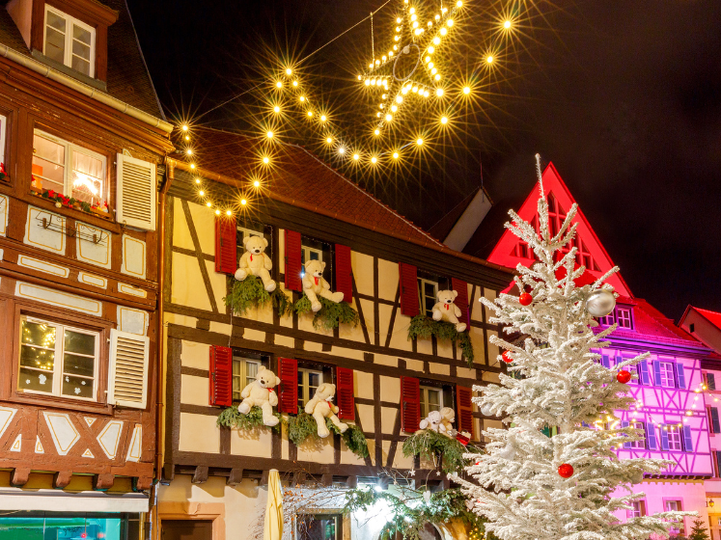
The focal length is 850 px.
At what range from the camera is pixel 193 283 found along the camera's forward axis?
1288 cm

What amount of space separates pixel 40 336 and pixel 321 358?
5.13m

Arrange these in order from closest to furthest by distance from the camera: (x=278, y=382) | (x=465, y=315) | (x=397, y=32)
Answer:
(x=397, y=32) → (x=278, y=382) → (x=465, y=315)

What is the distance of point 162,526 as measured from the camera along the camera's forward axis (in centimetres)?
1195

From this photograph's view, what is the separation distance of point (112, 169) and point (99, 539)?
5028 millimetres

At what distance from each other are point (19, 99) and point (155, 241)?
8.74ft

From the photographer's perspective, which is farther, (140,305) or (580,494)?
(140,305)

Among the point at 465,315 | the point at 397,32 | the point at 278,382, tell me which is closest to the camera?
the point at 397,32

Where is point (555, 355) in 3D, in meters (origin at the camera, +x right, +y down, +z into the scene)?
(2.09, 0.92, 9.12)

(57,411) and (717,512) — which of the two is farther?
(717,512)

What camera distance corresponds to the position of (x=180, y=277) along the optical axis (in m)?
12.7

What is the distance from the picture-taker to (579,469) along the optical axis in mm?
8936

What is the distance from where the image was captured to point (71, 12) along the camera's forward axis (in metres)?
12.1

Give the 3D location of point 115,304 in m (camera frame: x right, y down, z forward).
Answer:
(-3.33, 0.47, 11.53)

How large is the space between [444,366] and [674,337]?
52.3 feet

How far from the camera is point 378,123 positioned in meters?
11.8

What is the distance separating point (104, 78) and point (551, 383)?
7.70 meters

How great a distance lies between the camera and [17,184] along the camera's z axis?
10.7 m

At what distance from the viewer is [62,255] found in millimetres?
10974

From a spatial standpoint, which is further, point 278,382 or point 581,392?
point 278,382

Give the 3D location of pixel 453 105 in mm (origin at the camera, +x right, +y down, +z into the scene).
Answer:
(1319, -2342, 12098)

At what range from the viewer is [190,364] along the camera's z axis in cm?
1251

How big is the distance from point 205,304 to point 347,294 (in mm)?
2939
